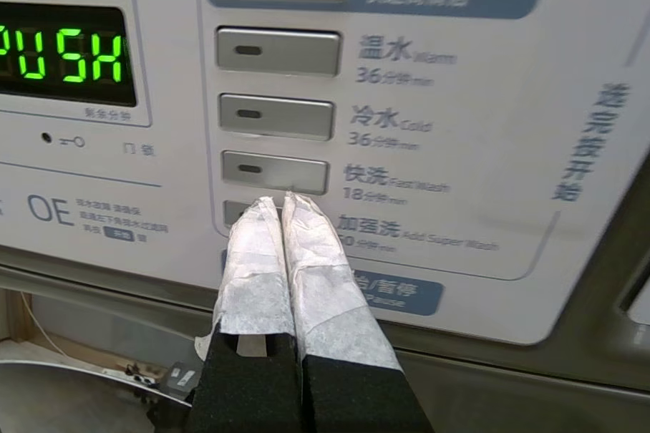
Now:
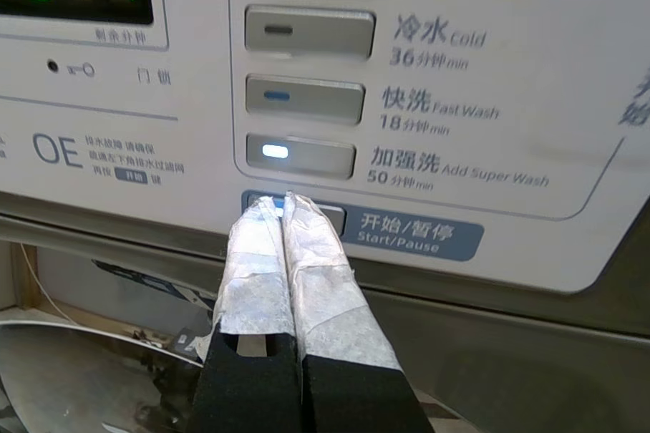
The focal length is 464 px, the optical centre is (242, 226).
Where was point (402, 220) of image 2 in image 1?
[369, 278]
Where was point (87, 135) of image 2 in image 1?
[78, 198]
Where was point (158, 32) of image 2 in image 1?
[142, 112]
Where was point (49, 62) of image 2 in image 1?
[43, 134]
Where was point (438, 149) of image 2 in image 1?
[397, 218]
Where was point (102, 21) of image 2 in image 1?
[91, 101]
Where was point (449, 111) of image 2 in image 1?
[405, 185]
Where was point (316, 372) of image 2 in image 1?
on the gripper
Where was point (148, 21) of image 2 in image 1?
[133, 103]
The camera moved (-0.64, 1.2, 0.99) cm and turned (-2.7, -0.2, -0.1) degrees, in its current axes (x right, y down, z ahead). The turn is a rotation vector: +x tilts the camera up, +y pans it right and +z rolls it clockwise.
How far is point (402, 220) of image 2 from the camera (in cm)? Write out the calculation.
Same point in image 1: (369, 278)
Lens distortion: small
Without the rotation = (369, 278) rotated by (2.7, 0.2, 0.1) degrees = (370, 256)
Shift in y = 256 - 220 = 36 px
Pixels from centre = 256 - 226 = 30 px
Depth = (focal length * move down - pixels from centre * move ahead) / shift = (464 * 1.2 - 30 * 0.99) / 36 = (556.8 - 29.7) / 36 = 527.1 / 36 = 14.6 cm
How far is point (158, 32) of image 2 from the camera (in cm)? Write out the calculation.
Same point in image 1: (142, 112)
Lens distortion: small
Without the rotation = (142, 112) rotated by (2.7, 0.2, 0.1) degrees = (143, 88)
Shift in y = 88 - 32 = 56 px
Pixels from centre = 88 - 226 = -138 px
Depth = (focal length * move down - pixels from centre * move ahead) / shift = (464 * 1.2 - (-138) * 0.99) / 56 = (556.8 - (-136.62)) / 56 = 693.42 / 56 = 12.4 cm
